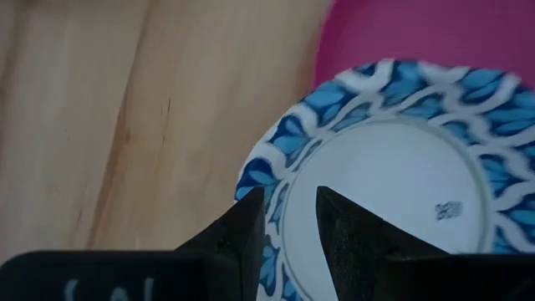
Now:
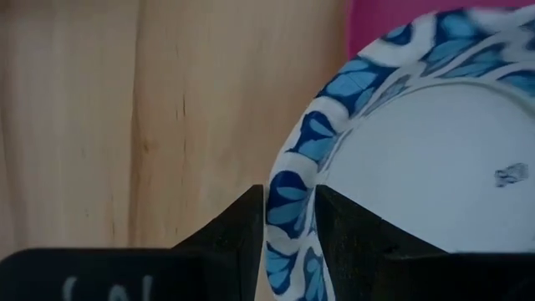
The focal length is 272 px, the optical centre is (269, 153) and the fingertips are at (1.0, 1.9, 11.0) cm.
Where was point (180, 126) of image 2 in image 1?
[162, 124]
